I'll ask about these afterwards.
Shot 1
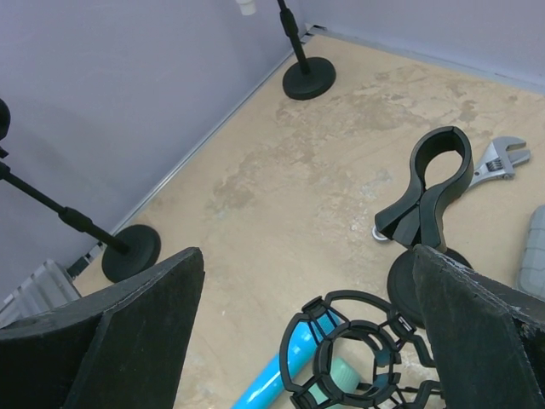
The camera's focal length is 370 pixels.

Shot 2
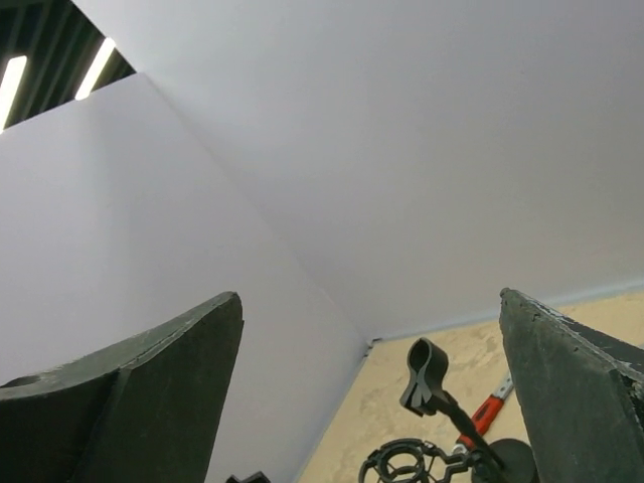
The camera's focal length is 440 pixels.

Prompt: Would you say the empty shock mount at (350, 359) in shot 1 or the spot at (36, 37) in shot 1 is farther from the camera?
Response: The spot at (36, 37) in shot 1.

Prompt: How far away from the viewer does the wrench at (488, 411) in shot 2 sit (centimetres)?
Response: 72.3 centimetres.

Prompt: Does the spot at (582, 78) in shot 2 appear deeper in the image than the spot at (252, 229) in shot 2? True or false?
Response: False.

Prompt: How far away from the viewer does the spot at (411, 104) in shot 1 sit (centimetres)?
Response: 61.9 centimetres.

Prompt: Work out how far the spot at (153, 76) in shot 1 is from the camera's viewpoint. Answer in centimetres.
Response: 70.1 centimetres.

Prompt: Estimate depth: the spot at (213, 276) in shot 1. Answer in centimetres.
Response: 58.5 centimetres.

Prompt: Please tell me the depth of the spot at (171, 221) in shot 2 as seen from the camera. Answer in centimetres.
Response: 104.9 centimetres.

